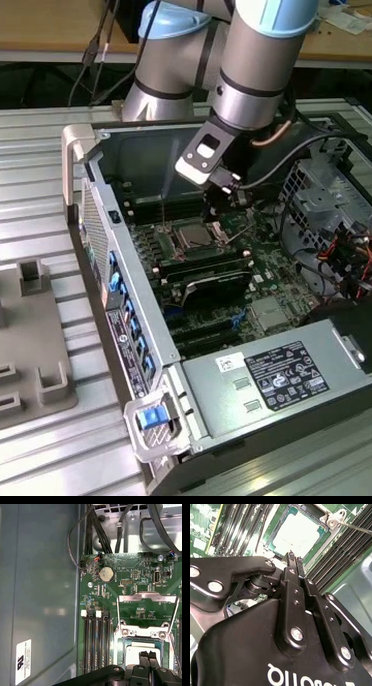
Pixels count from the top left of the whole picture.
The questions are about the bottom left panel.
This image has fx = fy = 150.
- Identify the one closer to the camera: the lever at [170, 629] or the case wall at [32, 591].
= case wall
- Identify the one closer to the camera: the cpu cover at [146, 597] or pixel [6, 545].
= pixel [6, 545]
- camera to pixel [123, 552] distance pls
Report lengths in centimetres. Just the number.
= 21.8
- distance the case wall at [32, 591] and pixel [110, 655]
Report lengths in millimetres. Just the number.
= 137
